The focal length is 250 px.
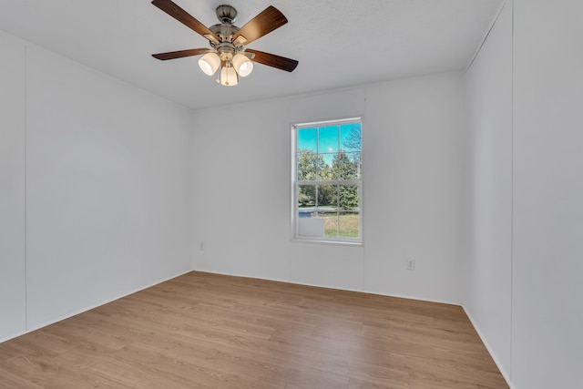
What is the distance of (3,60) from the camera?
2139 millimetres

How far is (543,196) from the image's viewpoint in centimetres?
131

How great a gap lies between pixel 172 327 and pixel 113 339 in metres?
0.46

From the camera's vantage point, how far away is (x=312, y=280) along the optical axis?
349cm

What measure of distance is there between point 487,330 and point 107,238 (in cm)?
388

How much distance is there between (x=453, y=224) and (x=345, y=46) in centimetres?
222

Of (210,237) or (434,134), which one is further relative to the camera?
(210,237)

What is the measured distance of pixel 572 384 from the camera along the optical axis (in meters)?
1.09

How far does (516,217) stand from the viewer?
5.24ft

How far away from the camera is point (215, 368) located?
1.83 m

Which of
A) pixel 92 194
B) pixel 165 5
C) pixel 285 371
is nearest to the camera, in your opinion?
pixel 165 5

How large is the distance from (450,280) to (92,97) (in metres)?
4.48

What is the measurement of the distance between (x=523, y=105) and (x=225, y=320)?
2.89 metres

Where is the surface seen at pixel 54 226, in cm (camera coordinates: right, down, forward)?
(-231, 31, 248)

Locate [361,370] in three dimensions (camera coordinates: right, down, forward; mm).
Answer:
(494, 1247, 1808)

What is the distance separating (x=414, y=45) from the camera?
2342mm

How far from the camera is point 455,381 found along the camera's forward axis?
5.54 ft

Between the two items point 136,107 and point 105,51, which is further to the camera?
point 136,107

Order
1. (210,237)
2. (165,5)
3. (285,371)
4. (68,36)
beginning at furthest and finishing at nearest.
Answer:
(210,237)
(68,36)
(285,371)
(165,5)

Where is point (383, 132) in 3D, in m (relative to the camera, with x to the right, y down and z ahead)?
(1.14, -0.76, 3.15)

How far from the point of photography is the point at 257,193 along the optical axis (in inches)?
150

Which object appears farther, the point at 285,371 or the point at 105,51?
the point at 105,51

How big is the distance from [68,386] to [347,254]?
277 cm
